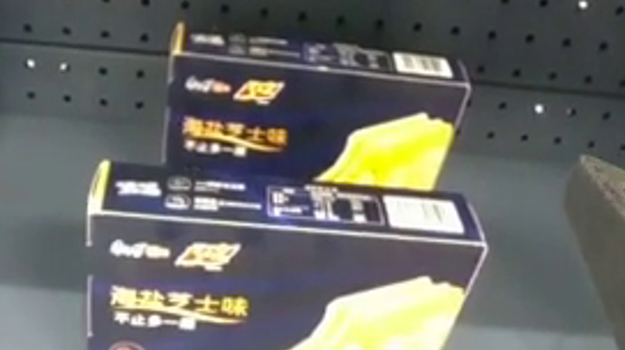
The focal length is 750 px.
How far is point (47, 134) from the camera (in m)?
0.51
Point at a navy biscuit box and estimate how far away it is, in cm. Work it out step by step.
Location: (277, 284)
Opposite edges: (90, 270), (465, 299)
Size in pixels = √((465 - 90)² + (299 - 270)²) = 376 px
Physical size ≈ 15.8 cm
Depth = focal length · physical size / size in pixels = 750 · 15.8 / 376 = 31.5 cm
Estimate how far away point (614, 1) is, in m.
0.51
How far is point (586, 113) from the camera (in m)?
0.56
